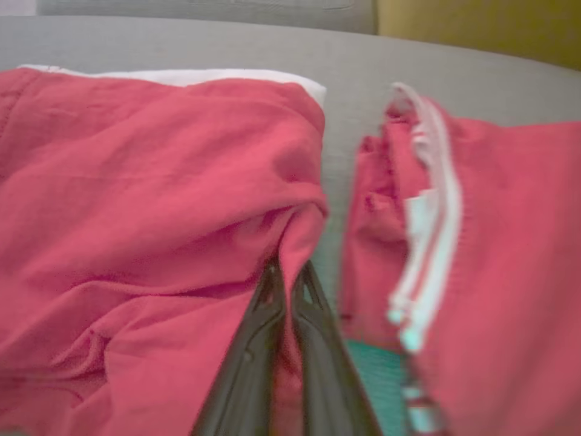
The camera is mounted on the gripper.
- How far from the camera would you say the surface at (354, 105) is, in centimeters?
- about 22 centimeters
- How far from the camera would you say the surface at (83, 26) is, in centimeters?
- about 31 centimeters
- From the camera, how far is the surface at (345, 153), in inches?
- about 8 inches
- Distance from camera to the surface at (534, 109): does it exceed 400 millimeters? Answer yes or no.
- no
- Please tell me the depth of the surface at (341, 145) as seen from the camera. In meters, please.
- about 0.20 meters
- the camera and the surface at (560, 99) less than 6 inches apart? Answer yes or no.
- no
